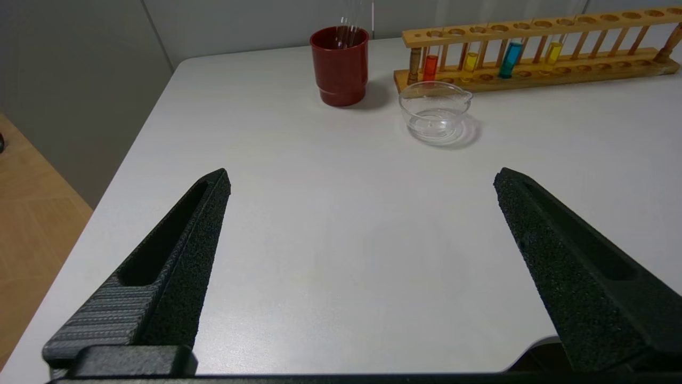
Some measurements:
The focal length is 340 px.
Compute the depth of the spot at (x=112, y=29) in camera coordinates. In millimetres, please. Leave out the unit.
638
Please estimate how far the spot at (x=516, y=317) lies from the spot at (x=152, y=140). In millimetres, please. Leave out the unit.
494
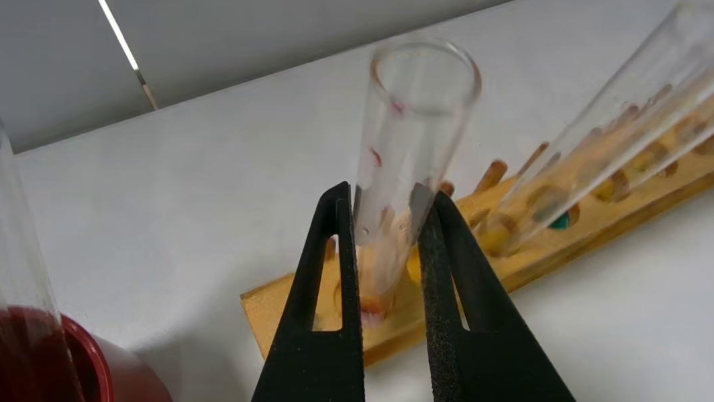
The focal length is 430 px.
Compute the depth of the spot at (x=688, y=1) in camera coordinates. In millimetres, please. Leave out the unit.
415
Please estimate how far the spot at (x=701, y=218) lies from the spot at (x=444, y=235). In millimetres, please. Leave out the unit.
280
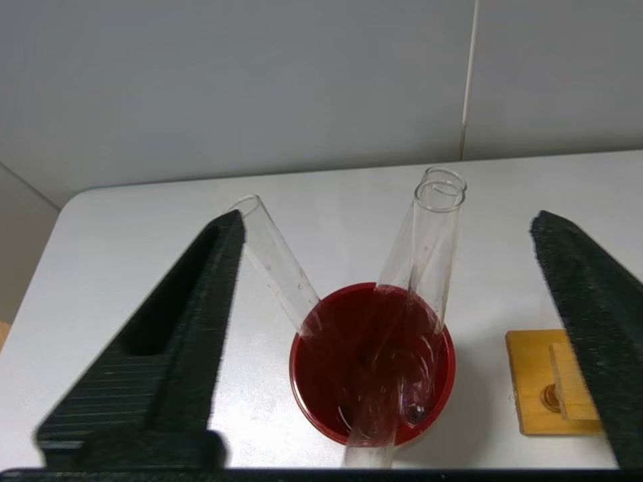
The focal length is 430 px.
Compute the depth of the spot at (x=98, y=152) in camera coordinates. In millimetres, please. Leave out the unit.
399
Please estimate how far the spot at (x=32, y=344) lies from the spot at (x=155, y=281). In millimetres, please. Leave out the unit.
109
